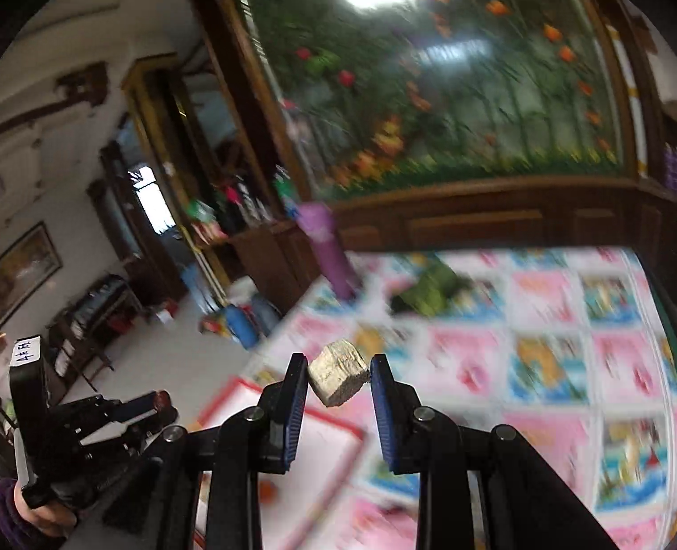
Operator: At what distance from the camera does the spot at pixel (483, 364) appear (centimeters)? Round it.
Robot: About 34 cm.
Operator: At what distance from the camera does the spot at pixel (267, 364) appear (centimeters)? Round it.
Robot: About 49 cm.
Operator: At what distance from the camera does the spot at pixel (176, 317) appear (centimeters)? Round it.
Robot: About 281 cm.
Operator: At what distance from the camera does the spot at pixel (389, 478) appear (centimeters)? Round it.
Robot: About 25 cm.
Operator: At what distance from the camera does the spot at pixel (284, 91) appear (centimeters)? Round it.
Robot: About 123 cm.
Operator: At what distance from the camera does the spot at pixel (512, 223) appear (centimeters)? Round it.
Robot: About 103 cm.
